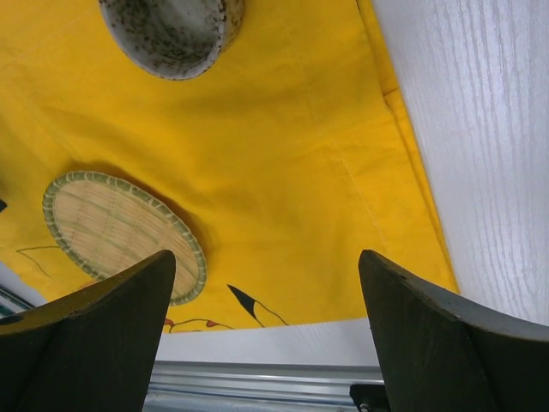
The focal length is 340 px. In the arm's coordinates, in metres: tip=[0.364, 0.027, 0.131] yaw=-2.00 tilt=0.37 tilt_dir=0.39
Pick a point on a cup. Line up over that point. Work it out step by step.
Cup: pixel (172, 35)
Spot straight below the gripper: (311, 148)
Gap right in the image ~ -0.093 m
Gap up in the image ~ 0.068 m
Image right, in the arm's axes = (cos(yaw), sin(yaw)) = (cos(-2.00), sin(-2.00)) = (-0.416, -0.909)
Image up, in the arm's axes = (-sin(yaw), cos(yaw)) = (0.909, -0.416)
Move = gap right * image right + gap up * image up = -0.093 * (-0.416, -0.909) + 0.068 * (0.909, -0.416) = (0.101, 0.056) m
New position = tip + move = (0.364, 0.027) + (0.101, 0.056) = (0.465, 0.083) m
Distance to move = sqrt(0.101**2 + 0.056**2) = 0.115 m
Already lined up (within 0.02 m)? 0.115 >= 0.02, so no
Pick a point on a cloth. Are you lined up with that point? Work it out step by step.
Cloth: pixel (299, 154)
Spot straight below the gripper: (311, 148)
Gap right in the image ~ -0.008 m
Gap up in the image ~ -0.006 m
Image right, in the arm's axes = (cos(yaw), sin(yaw)) = (cos(-2.00), sin(-2.00)) = (-0.416, -0.909)
Image up, in the arm's axes = (-sin(yaw), cos(yaw)) = (0.909, -0.416)
Move = gap right * image right + gap up * image up = -0.008 * (-0.416, -0.909) + (-0.006) * (0.909, -0.416) = (-0.002, 0.010) m
New position = tip + move = (0.364, 0.027) + (-0.002, 0.010) = (0.362, 0.037) m
Distance to move = sqrt((-0.002)**2 + 0.010**2) = 0.010 m
Lined up (within 0.02 m)? 0.010 < 0.02, so yes
